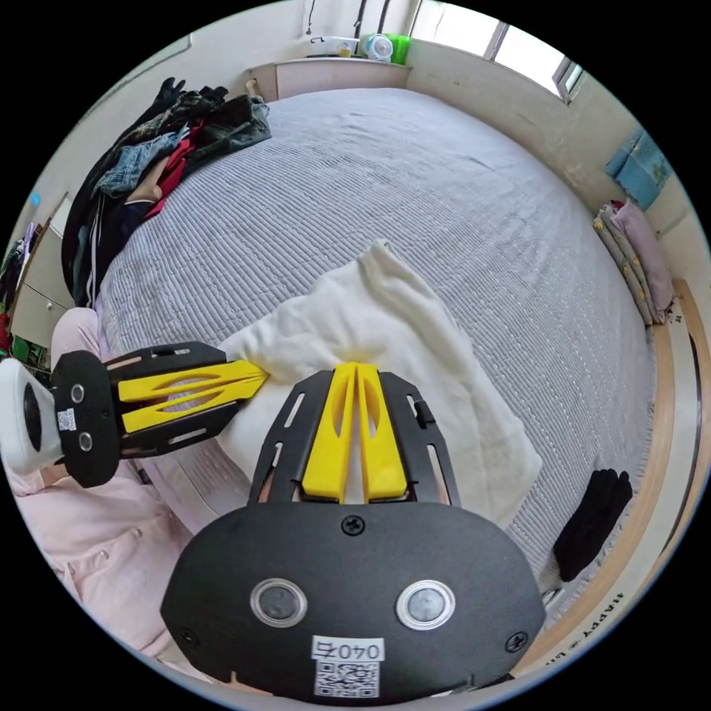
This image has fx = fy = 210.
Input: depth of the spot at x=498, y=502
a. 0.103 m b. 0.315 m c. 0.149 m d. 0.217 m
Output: c
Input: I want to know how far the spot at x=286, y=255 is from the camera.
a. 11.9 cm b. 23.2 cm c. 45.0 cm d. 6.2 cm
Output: b
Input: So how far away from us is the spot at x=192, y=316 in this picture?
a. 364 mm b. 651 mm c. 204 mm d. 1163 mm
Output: c
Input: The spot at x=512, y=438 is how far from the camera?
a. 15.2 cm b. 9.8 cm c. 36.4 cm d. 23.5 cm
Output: a
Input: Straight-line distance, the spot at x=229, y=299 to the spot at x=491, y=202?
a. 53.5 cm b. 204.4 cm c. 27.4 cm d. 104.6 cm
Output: a
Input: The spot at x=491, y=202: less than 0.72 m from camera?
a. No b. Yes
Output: b
